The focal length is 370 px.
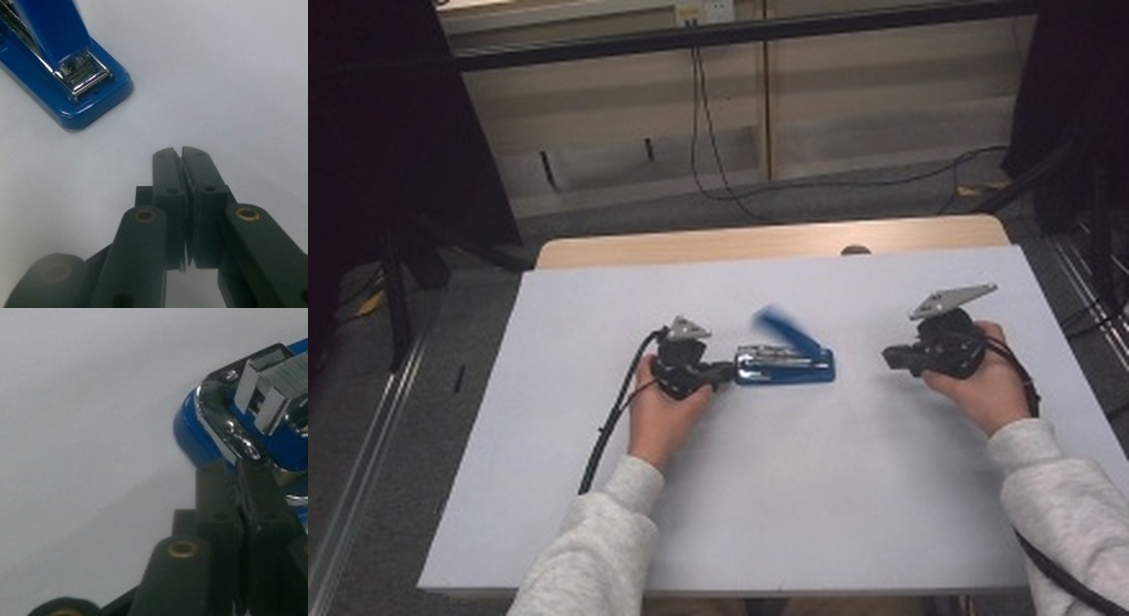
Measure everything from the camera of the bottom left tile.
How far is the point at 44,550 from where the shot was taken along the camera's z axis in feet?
0.33

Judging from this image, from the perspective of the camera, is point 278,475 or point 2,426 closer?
point 278,475

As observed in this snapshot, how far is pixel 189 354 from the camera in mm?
144

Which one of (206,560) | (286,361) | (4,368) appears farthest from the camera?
(4,368)

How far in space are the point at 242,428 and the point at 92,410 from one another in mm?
51

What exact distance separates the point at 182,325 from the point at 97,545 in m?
0.10

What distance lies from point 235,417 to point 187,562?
56mm

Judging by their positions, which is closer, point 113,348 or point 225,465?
point 225,465

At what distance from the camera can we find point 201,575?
2.33 inches

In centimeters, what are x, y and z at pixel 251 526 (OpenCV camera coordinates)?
(1.9, 1.3, 7.0)

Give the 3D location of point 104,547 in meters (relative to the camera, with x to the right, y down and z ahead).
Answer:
(-0.013, 0.023, 0.103)

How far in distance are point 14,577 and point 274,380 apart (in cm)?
8.2

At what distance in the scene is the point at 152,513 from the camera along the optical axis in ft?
0.36

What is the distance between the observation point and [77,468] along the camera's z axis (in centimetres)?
11.5

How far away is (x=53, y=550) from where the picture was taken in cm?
10.2

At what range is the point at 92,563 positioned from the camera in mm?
101

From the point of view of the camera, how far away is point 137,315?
0.504 ft

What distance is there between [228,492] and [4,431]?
7.5cm

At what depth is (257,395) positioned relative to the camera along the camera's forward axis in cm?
9.1

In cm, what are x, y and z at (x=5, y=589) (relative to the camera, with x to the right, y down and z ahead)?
(-3.7, 3.2, 9.6)

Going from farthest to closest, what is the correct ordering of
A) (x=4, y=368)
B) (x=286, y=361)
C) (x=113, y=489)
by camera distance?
(x=4, y=368) > (x=113, y=489) > (x=286, y=361)

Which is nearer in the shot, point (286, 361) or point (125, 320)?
point (286, 361)

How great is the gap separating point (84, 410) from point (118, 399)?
12 millimetres
